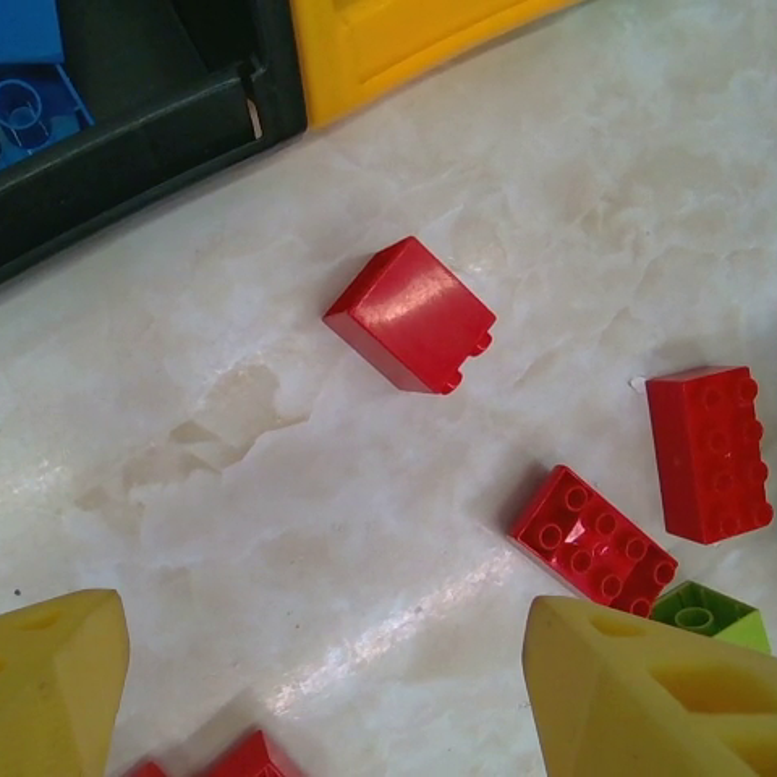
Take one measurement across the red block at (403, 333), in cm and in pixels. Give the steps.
True size ≈ 3.9 cm
Opposite edges: (374, 367), (454, 277)
Size in the image = √((454 − 374)² + (367 − 277)²) = 120 px
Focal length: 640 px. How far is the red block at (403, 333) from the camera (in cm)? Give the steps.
Distance = focal length × true size / size in the image = 640 × 3.9 / 120 = 20.8 cm
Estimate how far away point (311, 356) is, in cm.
21.8
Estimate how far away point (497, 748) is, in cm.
24.2
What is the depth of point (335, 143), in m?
0.22
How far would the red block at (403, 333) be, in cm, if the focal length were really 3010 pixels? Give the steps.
Distance = focal length × true size / size in the image = 3010 × 3.9 / 120 = 97.8 cm
